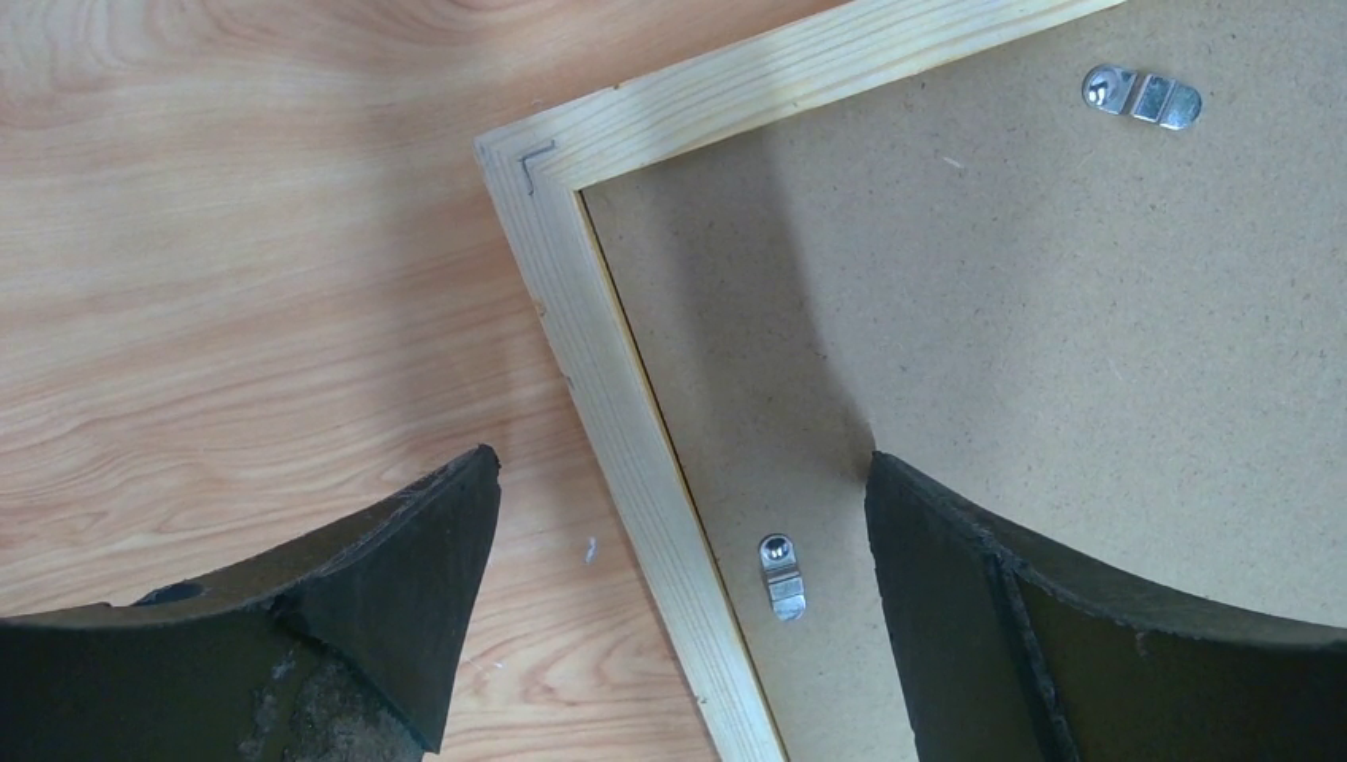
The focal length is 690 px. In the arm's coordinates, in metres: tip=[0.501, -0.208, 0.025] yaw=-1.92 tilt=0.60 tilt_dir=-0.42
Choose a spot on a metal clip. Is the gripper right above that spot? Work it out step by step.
Metal clip: pixel (783, 580)
Spot straight below the gripper: (679, 466)
Offset right in the image ≈ 0.025 m
Offset up in the image ≈ -0.031 m
Image right, in the arm's axes = (cos(yaw), sin(yaw)) = (cos(-1.92), sin(-1.92)) = (-0.342, -0.940)
Image up, in the arm's axes = (-sin(yaw), cos(yaw)) = (0.940, -0.342)
Move = offset right × image right + offset up × image up = 0.025 × (-0.342, -0.940) + (-0.031) × (0.940, -0.342) = (-0.038, -0.013) m
Target = tip + move = (0.501, -0.208) + (-0.038, -0.013) = (0.463, -0.221) m
Length of the move = √((-0.038)² + (-0.013)²) = 0.040 m
Lined up (within 0.02 m)? 0.040 ≥ 0.02, so no
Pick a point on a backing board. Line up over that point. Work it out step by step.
Backing board: pixel (988, 281)
Spot straight below the gripper: (679, 466)
Offset right in the image ≈ 0.064 m
Offset up in the image ≈ 0.040 m
Image right, in the arm's axes = (cos(yaw), sin(yaw)) = (cos(-1.92), sin(-1.92)) = (-0.342, -0.940)
Image up, in the arm's axes = (-sin(yaw), cos(yaw)) = (0.940, -0.342)
Move = offset right × image right + offset up × image up = 0.064 × (-0.342, -0.940) + 0.040 × (0.940, -0.342) = (0.016, -0.074) m
Target = tip + move = (0.501, -0.208) + (0.016, -0.074) = (0.517, -0.282) m
Length of the move = √(0.016² + (-0.074)²) = 0.076 m
Lined up before moving (within 0.02 m)? 0.076 ≥ 0.02, so no
